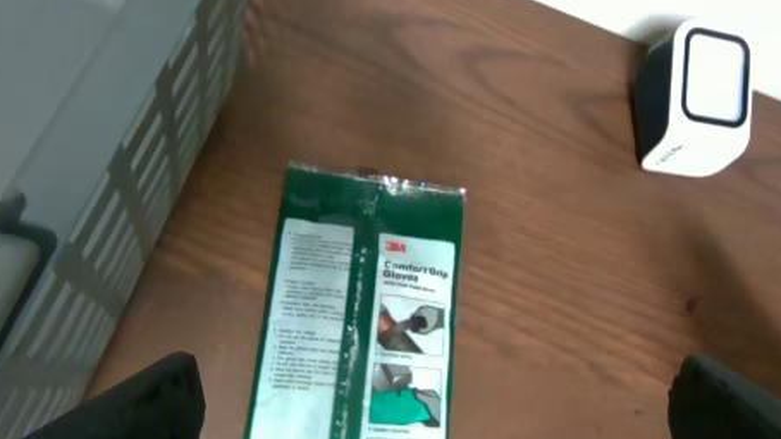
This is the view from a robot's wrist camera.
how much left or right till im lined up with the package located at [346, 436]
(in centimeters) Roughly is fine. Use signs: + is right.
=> -6
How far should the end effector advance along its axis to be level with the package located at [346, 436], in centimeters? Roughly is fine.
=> 19
